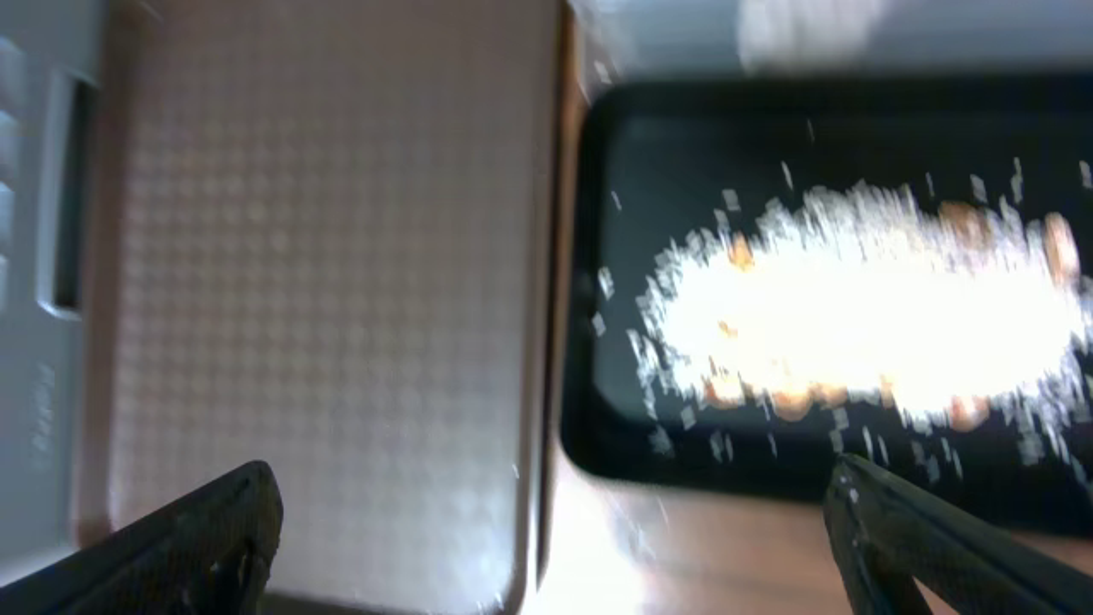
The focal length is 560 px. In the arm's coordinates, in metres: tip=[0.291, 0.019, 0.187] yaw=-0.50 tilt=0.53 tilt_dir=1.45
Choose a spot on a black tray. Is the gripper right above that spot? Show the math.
Black tray: at (685, 139)
Going straight down, the gripper lands at: (623, 395)
Offset right in the image ≈ 0.033 m
Offset up in the image ≈ 0.132 m
Image right, in the arm's axes = (cos(yaw), sin(yaw)) = (cos(-0.50), sin(-0.50)) = (0.878, -0.479)
Image up, in the arm's axes = (-sin(yaw), cos(yaw)) = (0.479, 0.878)
Move = offset right × image right + offset up × image up = 0.033 × (0.878, -0.479) + 0.132 × (0.479, 0.878) = (0.092, 0.100) m
Target = tip + move = (0.291, 0.019) + (0.092, 0.100) = (0.383, 0.119) m
Length of the move = √(0.092² + 0.100²) = 0.136 m
Lined up (within 0.02 m)? 0.136 ≥ 0.02, so no
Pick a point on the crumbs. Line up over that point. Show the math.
Crumbs: at (854, 316)
Going straight down, the gripper lands at: (623, 395)
Offset right in the image ≈ 0.110 m
Offset up in the image ≈ 0.041 m
Image right, in the arm's axes = (cos(yaw), sin(yaw)) = (cos(-0.50), sin(-0.50)) = (0.878, -0.479)
Image up, in the arm's axes = (-sin(yaw), cos(yaw)) = (0.479, 0.878)
Move = offset right × image right + offset up × image up = 0.110 × (0.878, -0.479) + 0.041 × (0.479, 0.878) = (0.116, -0.017) m
Target = tip + move = (0.291, 0.019) + (0.116, -0.017) = (0.407, 0.002) m
Length of the move = √(0.116² + (-0.017)²) = 0.117 m
Lined up already (within 0.02 m)? 0.117 ≥ 0.02, so no
